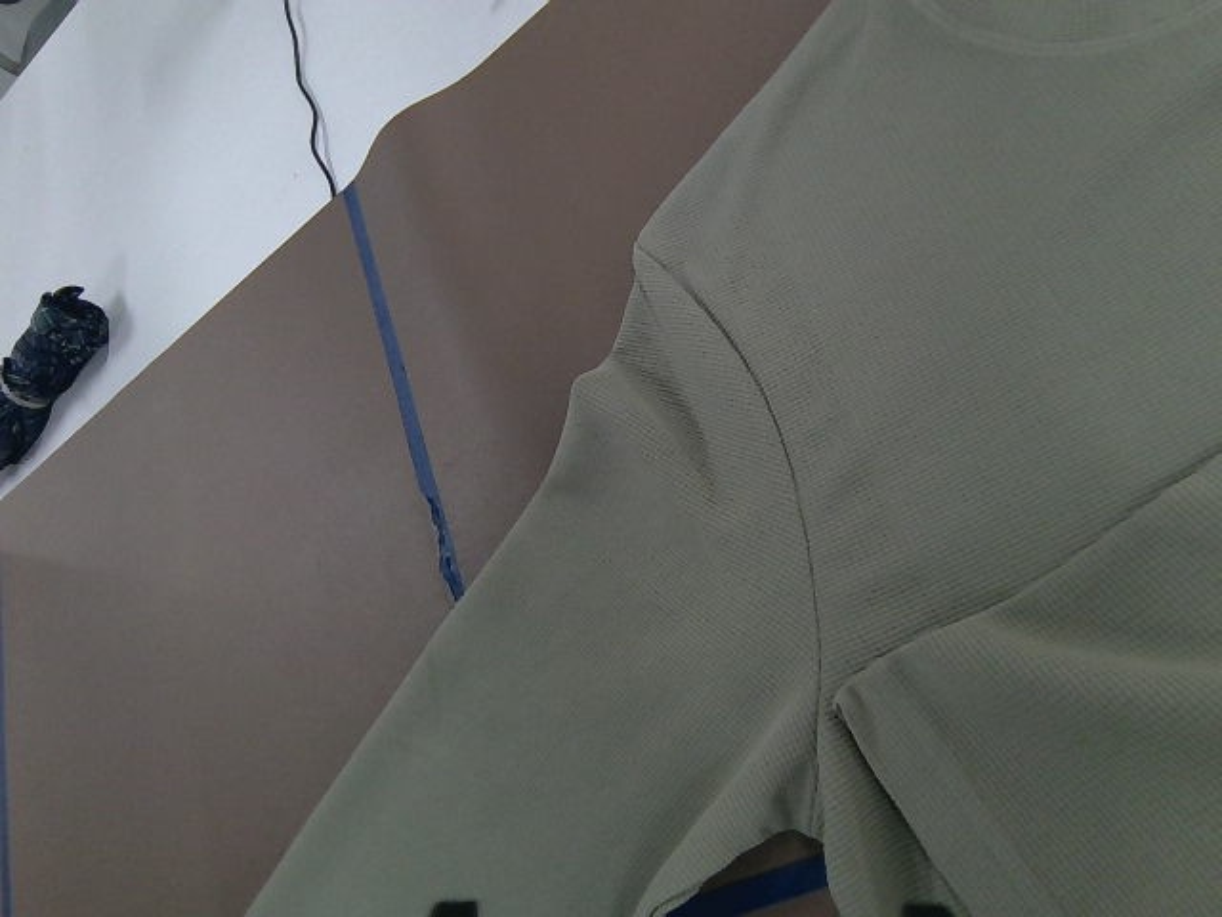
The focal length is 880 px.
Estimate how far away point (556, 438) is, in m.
0.381
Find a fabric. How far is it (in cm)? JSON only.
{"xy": [854, 574], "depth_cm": 30.0}
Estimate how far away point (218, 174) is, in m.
0.780
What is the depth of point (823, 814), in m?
0.290
